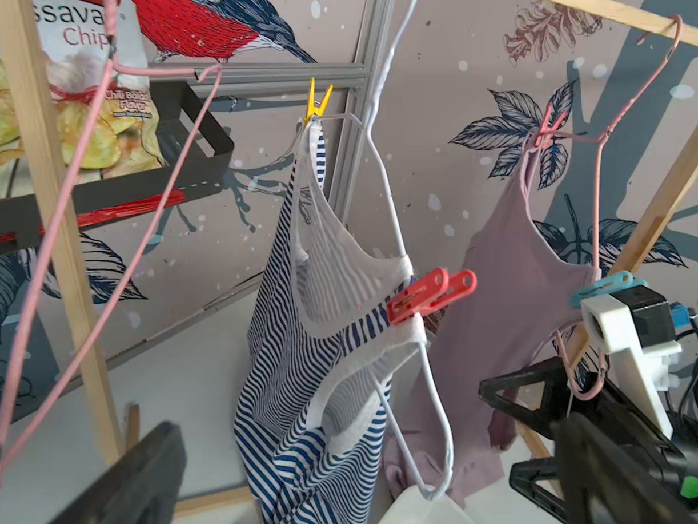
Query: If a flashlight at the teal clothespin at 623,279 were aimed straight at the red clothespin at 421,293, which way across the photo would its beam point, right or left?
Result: left
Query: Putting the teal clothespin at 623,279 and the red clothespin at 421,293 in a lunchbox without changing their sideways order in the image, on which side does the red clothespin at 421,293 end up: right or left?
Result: left
